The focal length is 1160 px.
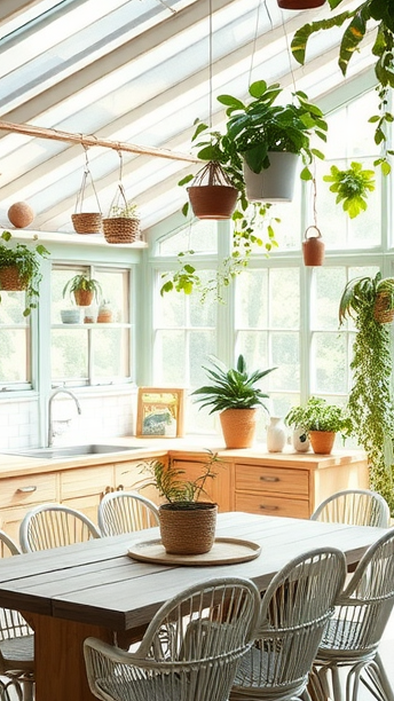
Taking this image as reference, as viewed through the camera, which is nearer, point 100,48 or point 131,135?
point 100,48

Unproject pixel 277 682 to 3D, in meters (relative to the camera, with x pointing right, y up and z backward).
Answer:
(0.27, -1.11, -3.89)

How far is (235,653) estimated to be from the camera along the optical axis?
362cm

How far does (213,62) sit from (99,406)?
2.60 meters

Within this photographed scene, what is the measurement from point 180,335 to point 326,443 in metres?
1.75

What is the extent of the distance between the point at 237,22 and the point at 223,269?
2.15 meters

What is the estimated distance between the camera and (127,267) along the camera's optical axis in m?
8.81

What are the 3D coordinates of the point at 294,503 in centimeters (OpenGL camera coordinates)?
(61, -96, -729)

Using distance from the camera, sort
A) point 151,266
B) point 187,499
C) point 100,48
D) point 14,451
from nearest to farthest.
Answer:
point 187,499
point 100,48
point 14,451
point 151,266

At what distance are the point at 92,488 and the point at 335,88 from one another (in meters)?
3.25

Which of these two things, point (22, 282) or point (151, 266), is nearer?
point (22, 282)

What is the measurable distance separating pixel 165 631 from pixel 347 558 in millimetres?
791

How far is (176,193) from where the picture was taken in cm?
851

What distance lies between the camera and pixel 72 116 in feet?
22.7

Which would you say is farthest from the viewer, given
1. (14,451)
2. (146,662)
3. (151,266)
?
(151,266)

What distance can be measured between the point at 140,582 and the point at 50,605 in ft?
1.35

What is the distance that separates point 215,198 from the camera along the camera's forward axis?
510 centimetres

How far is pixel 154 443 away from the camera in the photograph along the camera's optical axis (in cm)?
801

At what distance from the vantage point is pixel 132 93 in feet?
22.8

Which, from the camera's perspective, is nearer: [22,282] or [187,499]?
[187,499]

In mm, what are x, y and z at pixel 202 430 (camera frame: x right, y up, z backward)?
(39, -600, -8755)

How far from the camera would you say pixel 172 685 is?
348 cm

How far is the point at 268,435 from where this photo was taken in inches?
299
